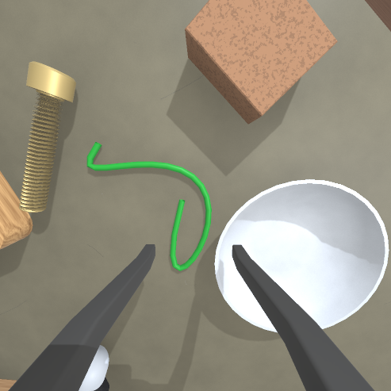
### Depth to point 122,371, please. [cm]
It's roughly 23.8 centimeters from the lens.

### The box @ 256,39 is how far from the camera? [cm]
The box @ 256,39 sits about 11.6 centimeters away.

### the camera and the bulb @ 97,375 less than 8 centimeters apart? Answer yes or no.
no

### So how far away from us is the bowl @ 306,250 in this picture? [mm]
Close to 189 millimeters.

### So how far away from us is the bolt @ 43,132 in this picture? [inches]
Looks like 5.9 inches.

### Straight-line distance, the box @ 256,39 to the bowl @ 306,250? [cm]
Around 19.4 centimeters, point to point.

